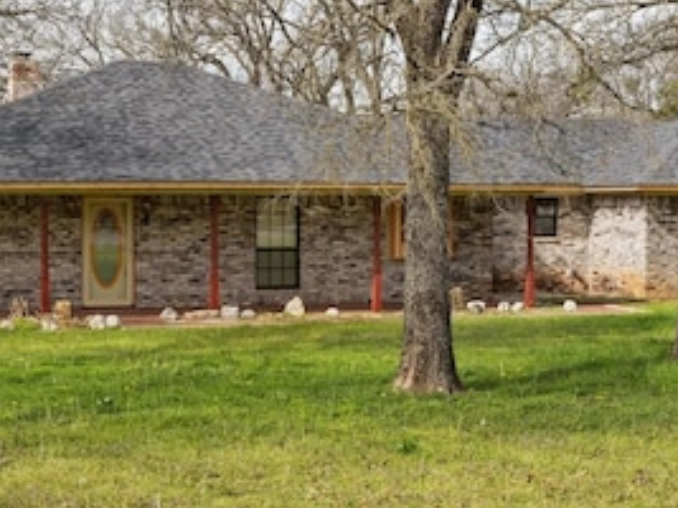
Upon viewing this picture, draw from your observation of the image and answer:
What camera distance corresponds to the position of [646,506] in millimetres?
7487

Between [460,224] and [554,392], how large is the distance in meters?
12.9

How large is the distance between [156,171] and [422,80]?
1139cm

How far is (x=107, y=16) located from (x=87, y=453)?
36.2m

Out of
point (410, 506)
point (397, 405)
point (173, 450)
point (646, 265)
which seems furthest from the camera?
point (646, 265)

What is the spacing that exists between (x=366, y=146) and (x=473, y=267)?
13.1 meters

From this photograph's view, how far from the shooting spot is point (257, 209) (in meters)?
23.2

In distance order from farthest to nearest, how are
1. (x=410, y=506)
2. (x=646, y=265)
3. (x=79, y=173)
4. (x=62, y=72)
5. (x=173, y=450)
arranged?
(x=62, y=72) → (x=646, y=265) → (x=79, y=173) → (x=173, y=450) → (x=410, y=506)

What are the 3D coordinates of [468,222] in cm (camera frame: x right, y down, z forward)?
(280, -69, 2500)

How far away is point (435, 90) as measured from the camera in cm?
1041

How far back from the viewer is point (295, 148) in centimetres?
2363

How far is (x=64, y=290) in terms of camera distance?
22247 millimetres

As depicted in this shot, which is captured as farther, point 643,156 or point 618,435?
point 643,156

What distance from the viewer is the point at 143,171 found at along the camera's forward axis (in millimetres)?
21553

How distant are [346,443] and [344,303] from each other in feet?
46.1

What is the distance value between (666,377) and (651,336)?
4.32m

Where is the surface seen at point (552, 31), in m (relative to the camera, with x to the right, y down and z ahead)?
(1.97, -2.05, 10.61)

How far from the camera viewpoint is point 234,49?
39279 millimetres

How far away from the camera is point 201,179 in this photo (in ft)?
70.5

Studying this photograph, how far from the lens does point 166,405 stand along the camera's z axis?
11468 mm

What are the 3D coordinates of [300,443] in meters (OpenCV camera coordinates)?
(-0.32, 1.56, 9.58)

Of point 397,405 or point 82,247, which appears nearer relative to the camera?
point 397,405

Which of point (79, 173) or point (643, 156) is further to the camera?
point (643, 156)
